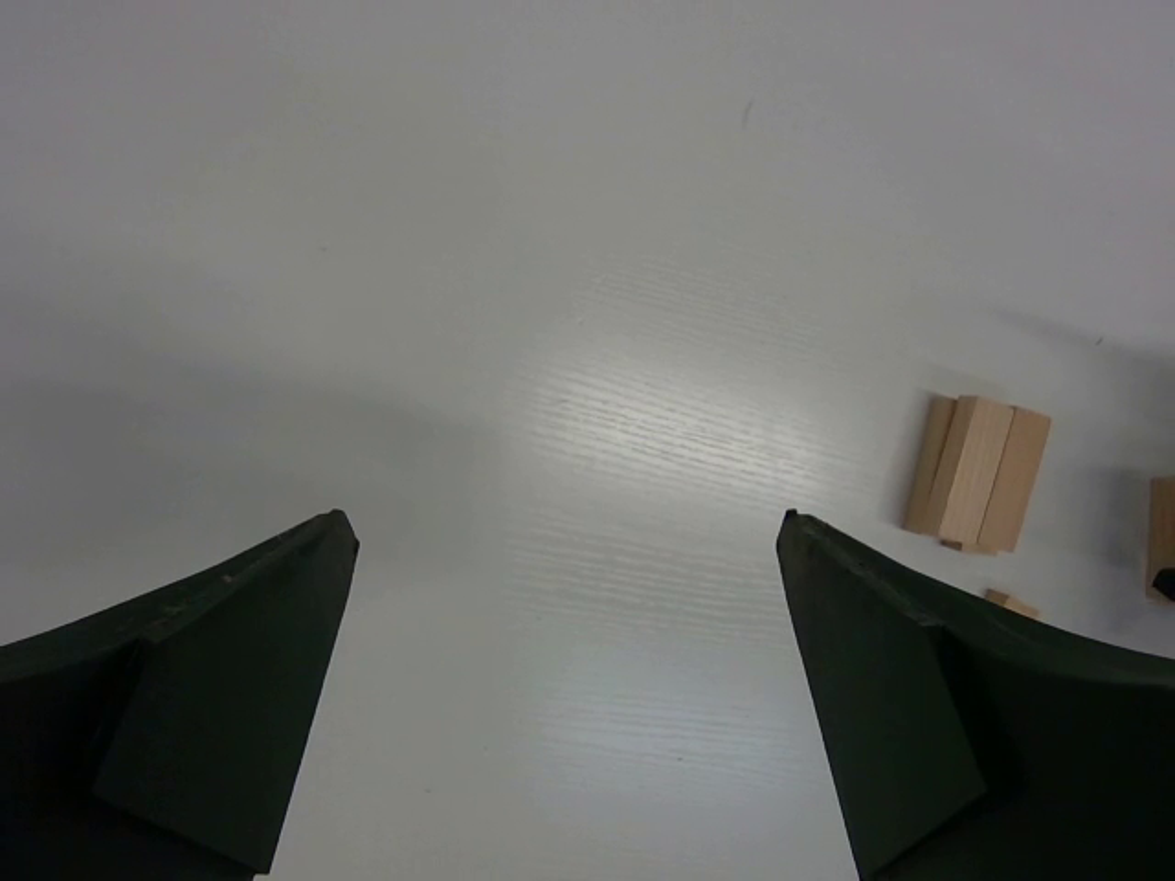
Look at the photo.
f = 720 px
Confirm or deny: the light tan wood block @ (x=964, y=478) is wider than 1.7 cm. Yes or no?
yes

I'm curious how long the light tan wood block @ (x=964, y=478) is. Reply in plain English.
It measures roughly 7.5 cm.

